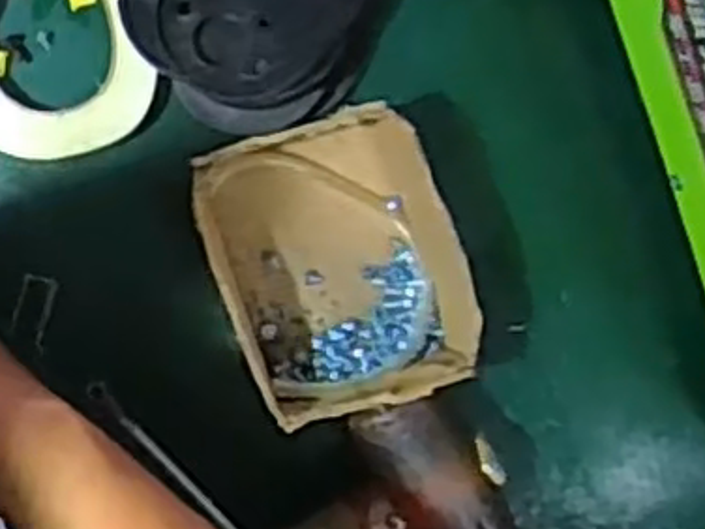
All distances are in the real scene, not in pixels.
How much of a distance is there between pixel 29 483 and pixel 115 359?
14.3cm

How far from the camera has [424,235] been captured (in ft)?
1.927

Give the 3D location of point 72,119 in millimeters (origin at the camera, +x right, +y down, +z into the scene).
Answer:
(-137, -71, 577)

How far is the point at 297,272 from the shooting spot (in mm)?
592

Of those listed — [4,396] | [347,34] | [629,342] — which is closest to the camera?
[4,396]

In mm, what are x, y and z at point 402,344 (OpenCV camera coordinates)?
(24, 39, 595)

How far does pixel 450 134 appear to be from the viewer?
23.71 inches

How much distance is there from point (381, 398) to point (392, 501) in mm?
50

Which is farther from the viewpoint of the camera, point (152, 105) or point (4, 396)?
point (152, 105)

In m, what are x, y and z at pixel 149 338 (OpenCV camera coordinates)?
(-0.101, 0.037, 0.589)

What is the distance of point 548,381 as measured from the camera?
606 mm

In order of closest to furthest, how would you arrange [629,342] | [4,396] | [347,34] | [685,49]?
[4,396]
[685,49]
[347,34]
[629,342]

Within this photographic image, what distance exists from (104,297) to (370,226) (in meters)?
0.137

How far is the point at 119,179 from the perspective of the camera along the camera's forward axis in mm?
582

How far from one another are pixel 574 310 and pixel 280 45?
0.655 ft

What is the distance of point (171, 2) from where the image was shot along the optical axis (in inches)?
21.83

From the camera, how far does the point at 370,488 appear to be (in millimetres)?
578

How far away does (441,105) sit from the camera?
1.969 ft

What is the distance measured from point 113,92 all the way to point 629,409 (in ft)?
0.993

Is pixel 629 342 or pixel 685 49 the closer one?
pixel 685 49

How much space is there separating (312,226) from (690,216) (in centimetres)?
17.7

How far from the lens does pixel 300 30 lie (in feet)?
1.830
